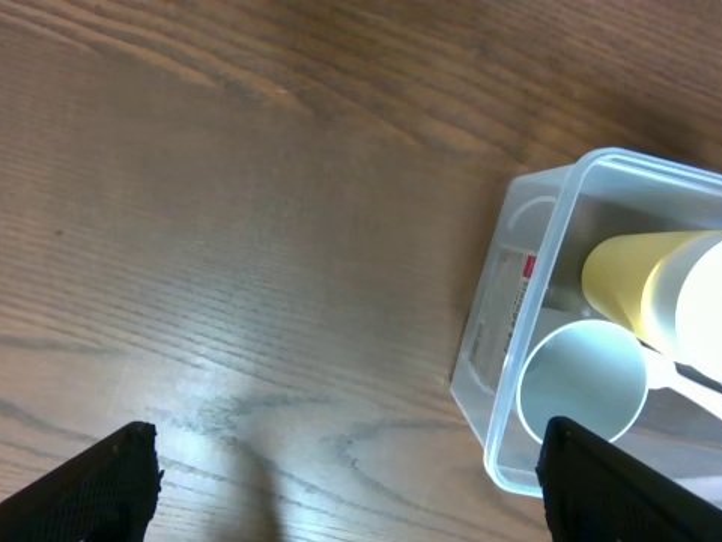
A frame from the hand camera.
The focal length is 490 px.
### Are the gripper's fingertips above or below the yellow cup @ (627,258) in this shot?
below

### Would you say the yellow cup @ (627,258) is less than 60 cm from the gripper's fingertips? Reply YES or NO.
YES

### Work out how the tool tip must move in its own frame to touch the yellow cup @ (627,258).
right: 17.3 cm; down: 4.8 cm; forward: 19.4 cm

